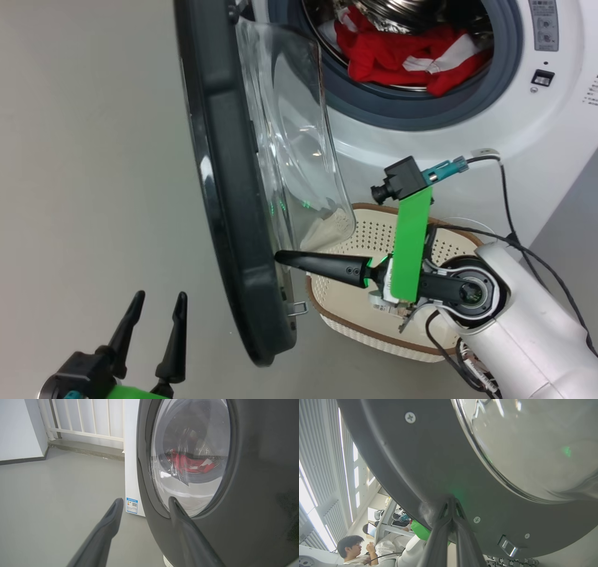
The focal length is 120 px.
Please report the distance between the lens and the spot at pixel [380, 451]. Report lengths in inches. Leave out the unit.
4.0
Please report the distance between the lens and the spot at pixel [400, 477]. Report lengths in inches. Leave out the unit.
4.2
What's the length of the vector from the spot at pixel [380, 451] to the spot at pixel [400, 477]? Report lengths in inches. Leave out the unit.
1.1
